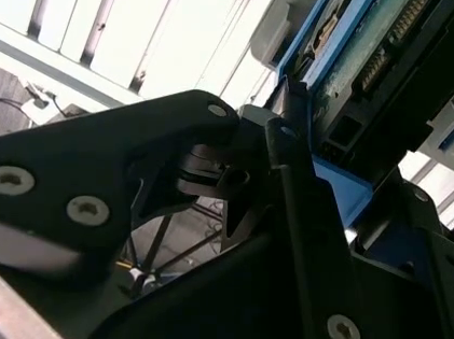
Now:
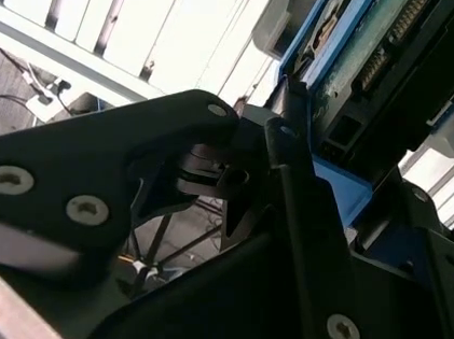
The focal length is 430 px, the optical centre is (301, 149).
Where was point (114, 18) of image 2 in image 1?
[102, 26]
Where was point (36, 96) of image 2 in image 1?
[31, 99]
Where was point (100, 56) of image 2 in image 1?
[87, 66]
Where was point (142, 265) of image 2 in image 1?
[139, 272]
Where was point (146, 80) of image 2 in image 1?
[136, 91]
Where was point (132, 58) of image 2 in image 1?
[121, 69]
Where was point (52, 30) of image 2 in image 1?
[35, 39]
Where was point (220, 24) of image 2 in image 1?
[215, 32]
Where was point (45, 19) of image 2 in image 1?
[27, 28]
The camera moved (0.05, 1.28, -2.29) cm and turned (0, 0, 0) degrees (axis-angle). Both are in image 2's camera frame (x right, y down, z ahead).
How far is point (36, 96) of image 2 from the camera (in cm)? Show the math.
In image 1: (31, 99)
Lens distortion: small
Without the rotation = (31, 99) rotated by (0, 0, 0) degrees = (31, 99)
Parallax in x = 31 - 36 = -5 px, too small to triangulate
Depth ≈ 127.3 cm
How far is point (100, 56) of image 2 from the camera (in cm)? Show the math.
In image 1: (87, 66)
Lens distortion: small
Without the rotation = (87, 66) rotated by (0, 0, 0) degrees = (87, 66)
Parallax in x = 87 - 100 = -13 px
Pixels from centre = 87 - 301 = -214 px
Depth = (focal length * move right - pixels from centre * move ahead) / parallax = (430 * 0.05 - (-214) * (-2.29)) / (-13) = (21.5 - 490.06) / (-13) = -468.56 / (-13) = 36.0 cm
